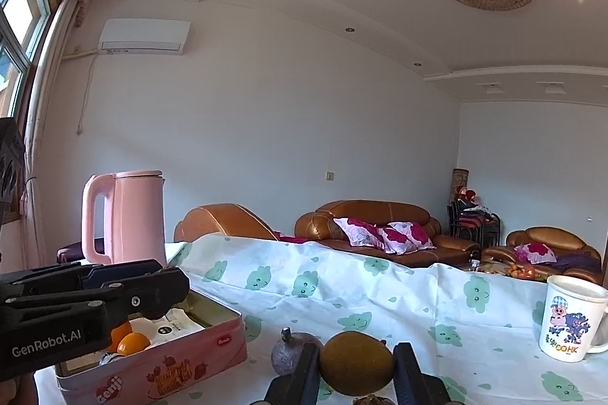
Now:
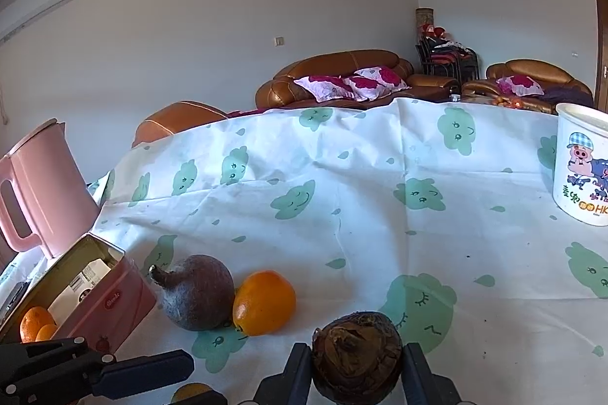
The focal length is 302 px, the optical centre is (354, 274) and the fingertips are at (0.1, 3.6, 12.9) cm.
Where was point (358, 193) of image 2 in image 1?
[405, 327]
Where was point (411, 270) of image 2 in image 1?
[440, 374]
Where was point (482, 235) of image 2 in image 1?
[485, 363]
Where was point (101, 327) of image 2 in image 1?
[205, 356]
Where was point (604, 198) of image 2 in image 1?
[574, 341]
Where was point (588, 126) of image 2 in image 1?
[565, 291]
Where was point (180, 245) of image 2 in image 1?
[266, 326]
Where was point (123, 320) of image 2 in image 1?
[222, 358]
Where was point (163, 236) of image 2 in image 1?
[249, 316]
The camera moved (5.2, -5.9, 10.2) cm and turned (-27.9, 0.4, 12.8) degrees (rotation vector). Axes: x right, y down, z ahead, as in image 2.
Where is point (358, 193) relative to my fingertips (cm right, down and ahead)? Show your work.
In image 1: (405, 327)
Lens distortion: small
With the camera's turn undone = (405, 327) rotated by (27.9, -0.4, -12.8) degrees = (399, 164)
Parallax in x = 399 - 358 = 41 px
Pixels from centre = 399 - 354 = 45 px
Depth = (focal length * move right - pixels from centre * move ahead) / parallax = (302 * 5.2 - 45 * 10.2) / 41 = (1570.4 - 459) / 41 = 1111.4 / 41 = 27.1 cm
Right of the camera = (x - centre x) * depth / focal length = (358 - 354) * 27.1 / 302 = 0.4 cm
Down from the camera = (y - centre y) * depth / focal length = (193 - 274) * 27.1 / 302 = -7.3 cm
From the fingertips = (right, down, depth) - fingertips = (0.4, -7.3, 27.1) - (0.1, 3.6, 12.9) = (0.3, -10.9, 14.2) cm
Between the fingers? no
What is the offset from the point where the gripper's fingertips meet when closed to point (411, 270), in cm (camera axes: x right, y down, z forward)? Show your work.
In image 1: (440, 374)
Lens distortion: too large to triangulate
Depth: about 18.5 cm
Right of the camera = (x - centre x) * depth / focal length = (411 - 354) * 18.5 / 302 = 3.5 cm
Down from the camera = (y - centre y) * depth / focal length = (270 - 274) * 18.5 / 302 = -0.2 cm
From the fingertips = (right, down, depth) - fingertips = (3.5, -0.2, 18.5) - (0.1, 3.6, 12.9) = (3.4, -3.8, 5.6) cm
Between the fingers? no
